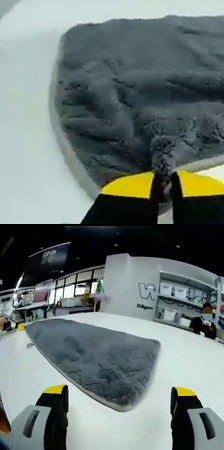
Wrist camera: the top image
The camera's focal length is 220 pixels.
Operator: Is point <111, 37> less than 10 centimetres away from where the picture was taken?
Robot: no
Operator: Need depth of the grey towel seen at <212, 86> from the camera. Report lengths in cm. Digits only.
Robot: 18.1
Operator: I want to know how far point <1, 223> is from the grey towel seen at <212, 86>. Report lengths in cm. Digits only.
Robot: 19.6
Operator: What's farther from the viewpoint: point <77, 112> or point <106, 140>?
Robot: point <77, 112>
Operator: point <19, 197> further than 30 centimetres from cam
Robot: no
